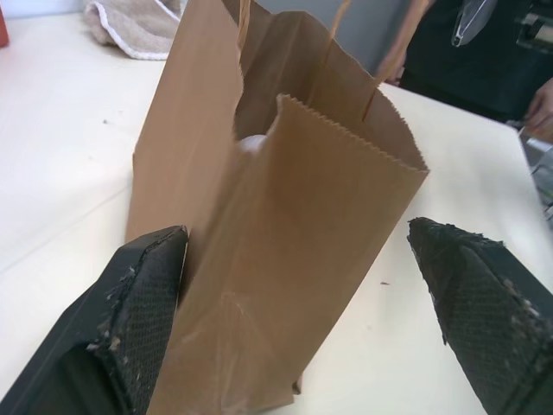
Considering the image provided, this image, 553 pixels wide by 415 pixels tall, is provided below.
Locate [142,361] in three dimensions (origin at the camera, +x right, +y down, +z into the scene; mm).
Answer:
(-26, 30, 66)

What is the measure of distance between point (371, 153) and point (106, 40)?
0.514 meters

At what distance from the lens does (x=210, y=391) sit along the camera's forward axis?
0.126m

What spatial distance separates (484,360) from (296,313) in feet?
0.213

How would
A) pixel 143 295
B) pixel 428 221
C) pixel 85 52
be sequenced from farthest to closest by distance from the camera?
pixel 85 52 > pixel 428 221 > pixel 143 295

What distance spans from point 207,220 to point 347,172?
0.129ft

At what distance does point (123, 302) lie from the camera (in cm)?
6.1

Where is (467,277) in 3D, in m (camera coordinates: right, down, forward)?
(0.042, 0.015, 0.074)

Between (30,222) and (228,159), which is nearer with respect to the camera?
(228,159)

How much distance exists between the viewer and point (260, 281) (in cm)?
11.0

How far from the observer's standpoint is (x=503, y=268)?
0.067m

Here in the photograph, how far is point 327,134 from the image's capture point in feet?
0.279

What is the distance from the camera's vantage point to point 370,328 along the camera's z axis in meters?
0.233

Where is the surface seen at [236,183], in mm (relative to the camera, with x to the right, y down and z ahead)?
(-10, -6, 84)

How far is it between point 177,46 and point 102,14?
14.41 inches

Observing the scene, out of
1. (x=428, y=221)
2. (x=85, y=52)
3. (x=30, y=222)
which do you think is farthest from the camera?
(x=85, y=52)

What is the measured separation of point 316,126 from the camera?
8.4cm

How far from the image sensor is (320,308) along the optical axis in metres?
0.124

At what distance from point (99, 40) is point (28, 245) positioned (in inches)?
14.52

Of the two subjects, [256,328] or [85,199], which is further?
[85,199]

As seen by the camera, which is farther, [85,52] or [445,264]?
[85,52]

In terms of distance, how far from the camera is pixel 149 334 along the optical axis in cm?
7.0

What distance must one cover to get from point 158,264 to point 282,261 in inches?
1.69
